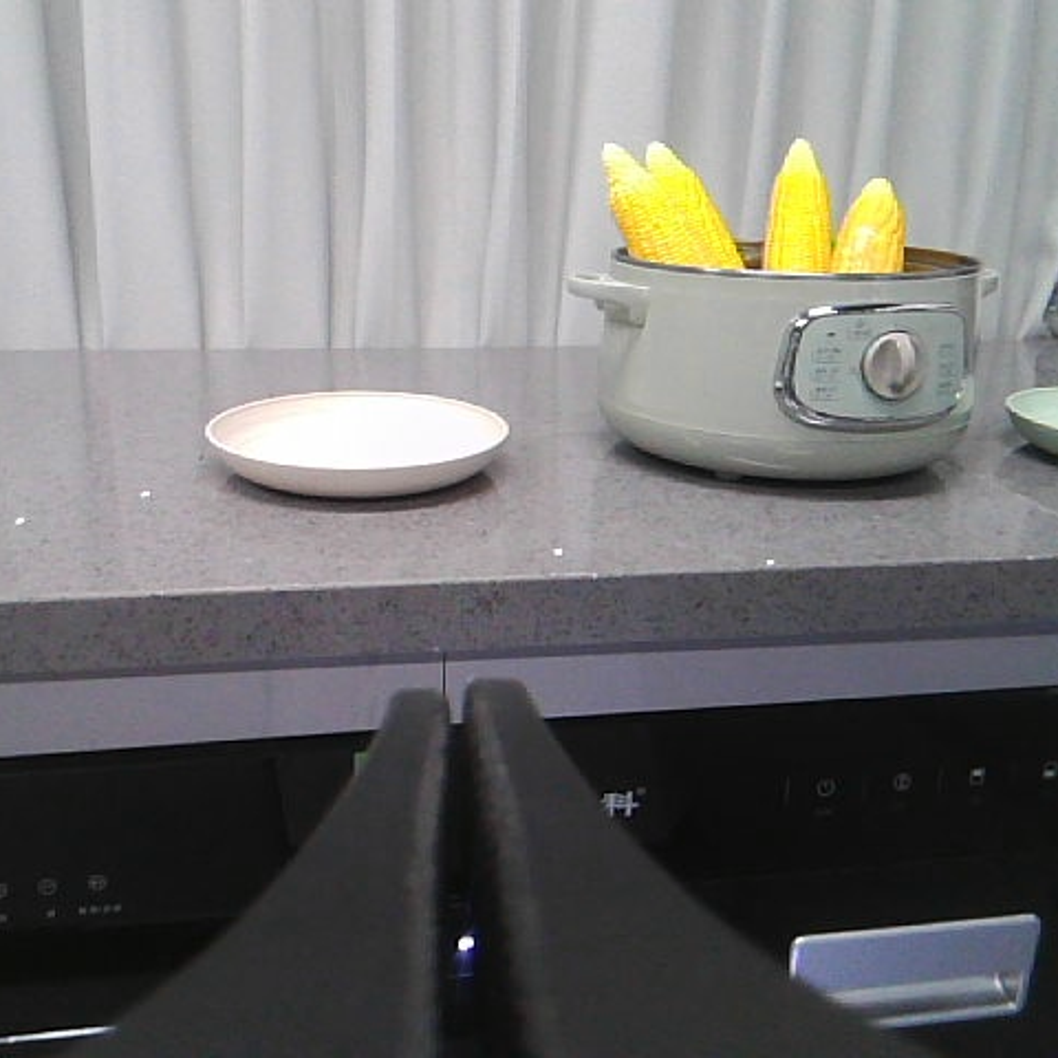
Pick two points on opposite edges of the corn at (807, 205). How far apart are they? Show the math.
Physical size ~ 4.0 cm
Edge pixels: (773, 203), (830, 207)
Size in the image = sqrt((830 - 773)**2 + (207 - 203)**2) = 57 px
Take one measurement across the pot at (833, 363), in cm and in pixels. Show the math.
Physical size ~ 22.8 cm
Edge pixels: (600, 358), (973, 367)
Size in the image = sqrt((973 - 600)**2 + (367 - 358)**2) = 373 px
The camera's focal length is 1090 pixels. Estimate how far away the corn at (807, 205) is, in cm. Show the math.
Distance = focal length * physical size / size in the image = 1090 * 4.0 / 57 = 76.5 cm
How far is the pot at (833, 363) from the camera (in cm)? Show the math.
Distance = focal length * physical size / size in the image = 1090 * 22.8 / 373 = 66.6 cm
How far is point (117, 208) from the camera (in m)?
1.070
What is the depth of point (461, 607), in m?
0.549
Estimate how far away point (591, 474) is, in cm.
71.6
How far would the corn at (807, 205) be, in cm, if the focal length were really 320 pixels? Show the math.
Distance = focal length * physical size / size in the image = 320 * 4.0 / 57 = 22.5 cm
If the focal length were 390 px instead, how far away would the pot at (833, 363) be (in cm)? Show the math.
Distance = focal length * physical size / size in the image = 390 * 22.8 / 373 = 23.8 cm
